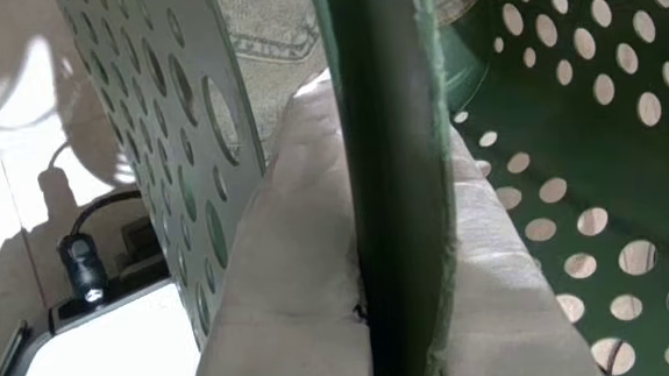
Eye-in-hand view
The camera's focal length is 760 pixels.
distance camera the surface at column 80, row 127
Approximately 77.3 centimeters.
How far does the surface at column 2, row 286 lie from the point of view of this shot?
Approximately 76.8 centimeters.
Camera-to-surface at column 101, row 183 range?
78.1 centimeters from the camera.
the depth at the surface at column 25, row 120?
75.3 centimeters.
How far is the surface at column 101, row 158 beyond the surface at column 663, row 48 as seen from the camera?
The surface at column 101, row 158 is farther by 52.7 centimeters.
How far back from the lens is the surface at column 626, row 1?
About 26.2 centimeters from the camera.
